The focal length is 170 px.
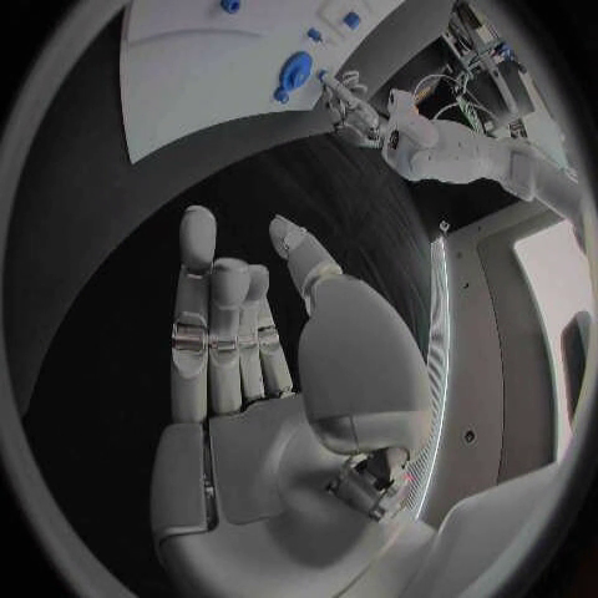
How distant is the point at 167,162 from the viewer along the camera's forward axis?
0.158 metres

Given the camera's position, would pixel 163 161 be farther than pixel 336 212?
No

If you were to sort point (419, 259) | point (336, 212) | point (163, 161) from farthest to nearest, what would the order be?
point (419, 259), point (336, 212), point (163, 161)

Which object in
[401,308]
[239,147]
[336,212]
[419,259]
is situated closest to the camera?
[239,147]

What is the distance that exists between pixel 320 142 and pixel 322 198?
19.70 inches

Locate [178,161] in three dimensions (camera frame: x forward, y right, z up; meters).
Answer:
(0.174, -0.164, 0.156)

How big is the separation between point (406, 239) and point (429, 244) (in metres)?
1.551

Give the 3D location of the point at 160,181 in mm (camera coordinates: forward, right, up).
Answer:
(169, -189, 132)

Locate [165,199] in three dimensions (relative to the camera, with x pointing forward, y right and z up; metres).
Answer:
(0.206, -0.209, 0.127)

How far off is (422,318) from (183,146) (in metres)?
2.340

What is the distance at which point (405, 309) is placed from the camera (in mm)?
1403

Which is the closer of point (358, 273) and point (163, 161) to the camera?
point (163, 161)

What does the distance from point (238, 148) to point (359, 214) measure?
1153mm

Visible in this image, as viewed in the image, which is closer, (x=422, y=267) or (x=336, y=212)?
(x=336, y=212)

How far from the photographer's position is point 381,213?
1443mm

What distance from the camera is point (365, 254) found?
1.140 m

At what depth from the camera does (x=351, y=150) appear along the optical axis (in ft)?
4.520

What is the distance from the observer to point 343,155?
1256 mm

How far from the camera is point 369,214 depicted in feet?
4.227

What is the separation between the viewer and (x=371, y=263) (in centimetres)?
116.9

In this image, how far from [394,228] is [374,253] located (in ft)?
2.106

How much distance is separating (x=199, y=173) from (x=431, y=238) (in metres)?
4.059

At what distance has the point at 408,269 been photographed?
1595mm
